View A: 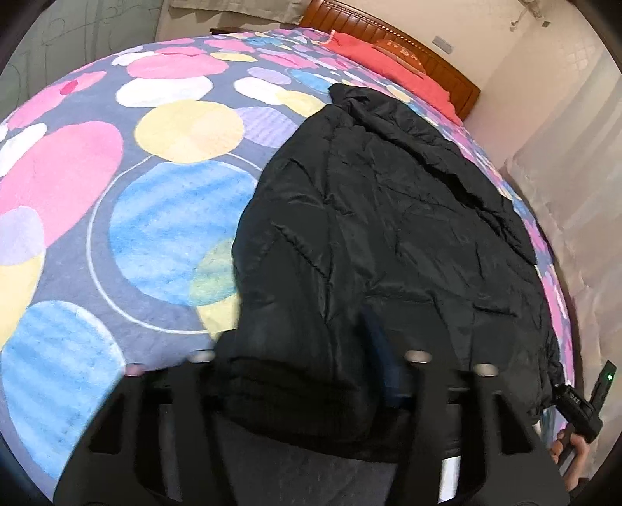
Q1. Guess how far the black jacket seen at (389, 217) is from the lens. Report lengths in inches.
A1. around 7.0 inches

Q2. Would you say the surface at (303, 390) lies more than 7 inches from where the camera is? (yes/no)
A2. no

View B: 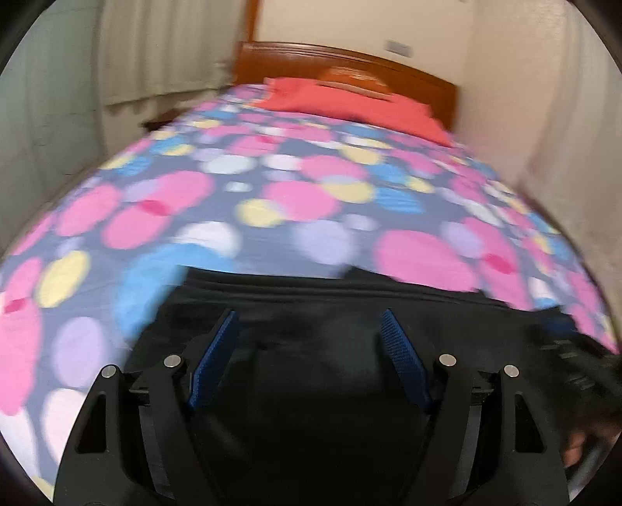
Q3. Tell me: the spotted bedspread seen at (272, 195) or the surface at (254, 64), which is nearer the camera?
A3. the spotted bedspread seen at (272, 195)

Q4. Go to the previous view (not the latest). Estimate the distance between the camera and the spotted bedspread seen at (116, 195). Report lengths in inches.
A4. around 4.2 inches

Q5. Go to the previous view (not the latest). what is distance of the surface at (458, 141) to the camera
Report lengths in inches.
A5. around 28.0 inches

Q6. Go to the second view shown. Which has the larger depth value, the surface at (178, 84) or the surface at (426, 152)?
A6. the surface at (178, 84)

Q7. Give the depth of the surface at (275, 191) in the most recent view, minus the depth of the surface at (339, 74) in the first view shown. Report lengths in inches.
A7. -7.0 inches

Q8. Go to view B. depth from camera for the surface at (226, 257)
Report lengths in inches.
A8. around 10.1 inches

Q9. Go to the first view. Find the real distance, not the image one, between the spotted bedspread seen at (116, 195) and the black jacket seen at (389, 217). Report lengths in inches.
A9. around 7.6 inches

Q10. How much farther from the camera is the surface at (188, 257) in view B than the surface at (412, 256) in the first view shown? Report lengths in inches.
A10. 3.5 inches

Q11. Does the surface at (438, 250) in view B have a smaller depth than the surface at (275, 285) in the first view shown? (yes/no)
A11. no

